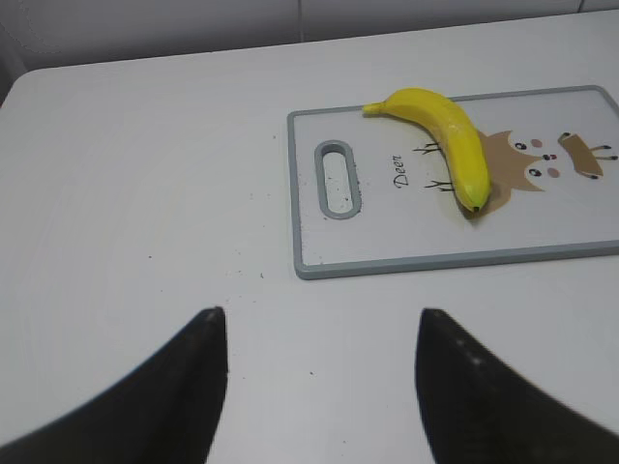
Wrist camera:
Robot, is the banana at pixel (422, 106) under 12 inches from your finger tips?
no

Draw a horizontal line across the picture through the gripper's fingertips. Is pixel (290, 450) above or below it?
below

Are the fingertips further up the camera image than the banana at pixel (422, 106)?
no

